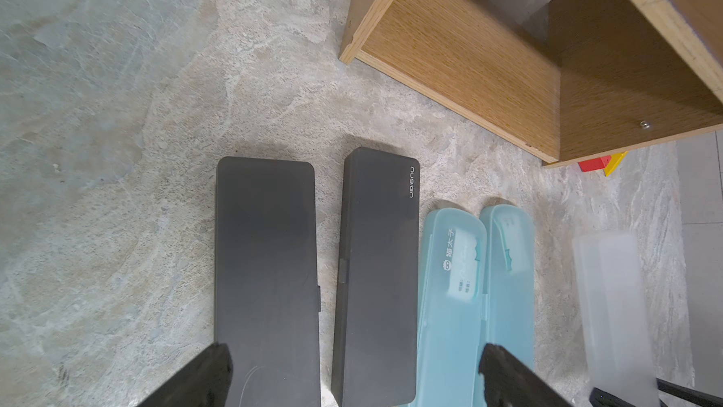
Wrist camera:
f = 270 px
- The distance from the gripper fingertips to the teal case seen at (x=455, y=233) is what (cm)? Just the number.
= 20.4
- Does reaching the branded matte black rectangular case seen at (x=374, y=346) mean moving the hand left or right?
= right
